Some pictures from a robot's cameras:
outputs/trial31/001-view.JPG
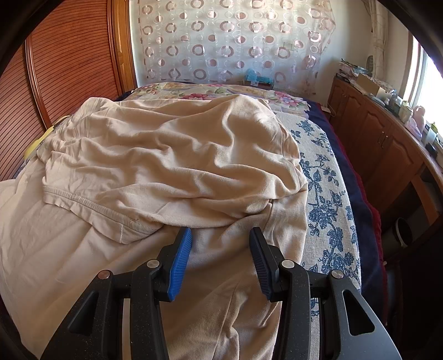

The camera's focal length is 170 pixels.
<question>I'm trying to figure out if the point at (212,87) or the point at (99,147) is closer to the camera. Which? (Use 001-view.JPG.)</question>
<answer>point at (99,147)</answer>
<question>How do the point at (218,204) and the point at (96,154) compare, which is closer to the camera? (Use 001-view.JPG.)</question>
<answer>point at (218,204)</answer>
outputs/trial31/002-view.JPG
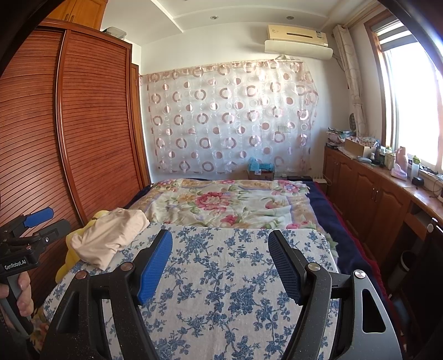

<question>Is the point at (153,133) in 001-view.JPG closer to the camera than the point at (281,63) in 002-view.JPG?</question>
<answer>yes</answer>
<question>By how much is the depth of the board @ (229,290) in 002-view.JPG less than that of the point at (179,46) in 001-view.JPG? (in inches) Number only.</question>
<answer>44.3</answer>
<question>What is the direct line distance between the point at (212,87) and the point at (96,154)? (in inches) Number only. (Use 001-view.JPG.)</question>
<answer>45.2</answer>
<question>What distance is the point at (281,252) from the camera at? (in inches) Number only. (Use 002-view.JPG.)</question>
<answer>3.6</answer>
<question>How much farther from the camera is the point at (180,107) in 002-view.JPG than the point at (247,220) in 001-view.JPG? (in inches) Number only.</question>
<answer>71.9</answer>
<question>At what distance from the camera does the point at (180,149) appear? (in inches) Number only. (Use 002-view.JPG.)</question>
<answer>85.3</answer>
